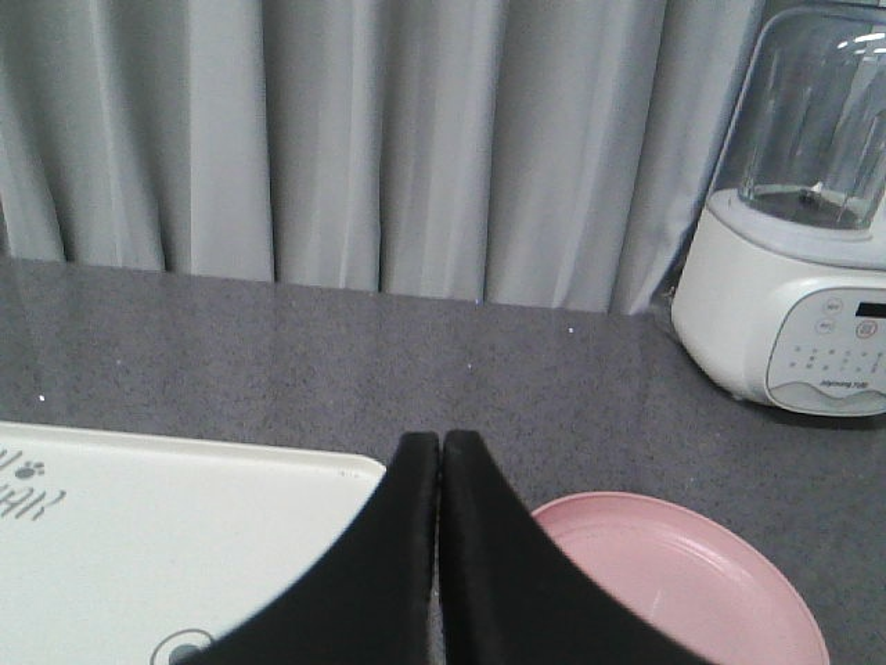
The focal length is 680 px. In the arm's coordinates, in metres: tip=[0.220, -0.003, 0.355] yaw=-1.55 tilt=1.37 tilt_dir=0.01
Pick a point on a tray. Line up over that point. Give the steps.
Tray: pixel (139, 539)
Spot straight below the gripper: below the image
Gap right in the image ≈ -0.170 m
Gap up in the image ≈ 0.223 m
Image right, in the arm's axes = (cos(yaw), sin(yaw)) = (cos(-1.55), sin(-1.55)) = (0.021, -1.000)
Image up, in the arm's axes = (-sin(yaw), cos(yaw)) = (1.000, 0.021)
Move = gap right × image right + gap up × image up = -0.170 × (0.021, -1.000) + 0.223 × (1.000, 0.021) = (0.219, 0.175) m
New position = tip + move = (0.220, -0.003) + (0.219, 0.175) = (0.439, 0.172) m
Distance to move = √(0.219² + 0.175²) = 0.280 m
Lined up before moving (within 0.02 m)? 0.280 ≥ 0.02, so no
